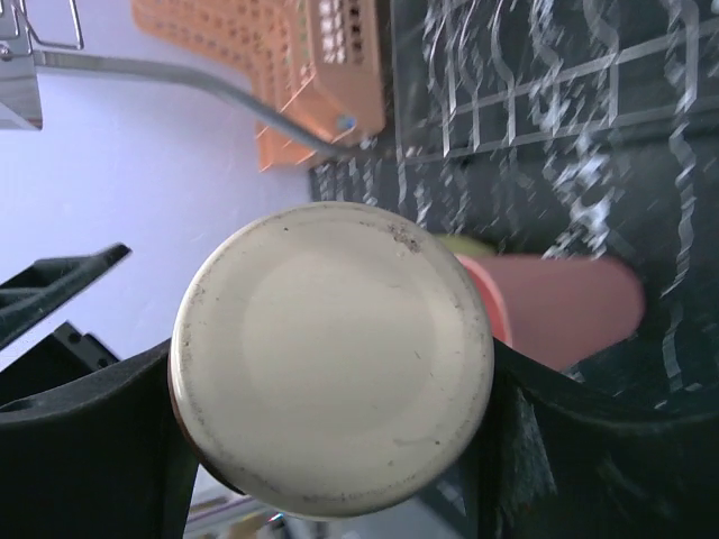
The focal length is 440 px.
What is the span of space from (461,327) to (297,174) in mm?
820

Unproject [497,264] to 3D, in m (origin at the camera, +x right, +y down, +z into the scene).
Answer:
(0.077, -0.005, 0.250)

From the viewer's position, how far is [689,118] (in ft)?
0.818

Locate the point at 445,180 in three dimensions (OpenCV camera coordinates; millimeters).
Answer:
(89, -97, 461)

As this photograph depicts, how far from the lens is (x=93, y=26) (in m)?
0.709

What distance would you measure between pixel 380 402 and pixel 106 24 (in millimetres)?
874

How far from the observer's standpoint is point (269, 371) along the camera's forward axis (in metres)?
0.086

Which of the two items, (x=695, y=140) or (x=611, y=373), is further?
(x=611, y=373)

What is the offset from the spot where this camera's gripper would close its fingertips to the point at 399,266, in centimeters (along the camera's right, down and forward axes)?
(1.6, -1.8, -5.4)

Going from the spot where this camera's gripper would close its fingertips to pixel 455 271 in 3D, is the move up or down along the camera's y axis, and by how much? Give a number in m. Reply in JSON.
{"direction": "up", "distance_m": 0.017}

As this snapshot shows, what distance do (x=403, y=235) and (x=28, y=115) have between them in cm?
27.5

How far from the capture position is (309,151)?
0.751m

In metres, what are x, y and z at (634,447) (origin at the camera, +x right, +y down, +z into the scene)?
(0.020, 0.013, 0.032)

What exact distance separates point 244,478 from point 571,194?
32.1 cm

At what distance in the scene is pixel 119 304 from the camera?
767mm

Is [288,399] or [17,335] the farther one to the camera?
[17,335]

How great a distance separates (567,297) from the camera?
0.255 meters

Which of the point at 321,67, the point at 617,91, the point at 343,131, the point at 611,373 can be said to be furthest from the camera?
the point at 343,131

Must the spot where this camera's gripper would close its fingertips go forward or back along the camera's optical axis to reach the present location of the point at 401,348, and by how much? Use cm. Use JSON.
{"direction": "back", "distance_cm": 6.0}

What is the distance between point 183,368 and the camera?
0.084 m

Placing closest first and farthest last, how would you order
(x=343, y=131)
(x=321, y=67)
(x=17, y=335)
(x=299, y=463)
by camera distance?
(x=299, y=463)
(x=17, y=335)
(x=321, y=67)
(x=343, y=131)

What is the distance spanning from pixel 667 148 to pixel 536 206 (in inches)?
4.18

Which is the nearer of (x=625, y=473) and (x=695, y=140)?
(x=625, y=473)

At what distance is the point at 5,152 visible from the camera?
679 mm

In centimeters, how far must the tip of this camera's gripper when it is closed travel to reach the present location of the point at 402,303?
6.0

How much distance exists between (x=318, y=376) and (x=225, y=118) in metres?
0.819

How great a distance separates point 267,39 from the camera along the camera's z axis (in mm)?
727
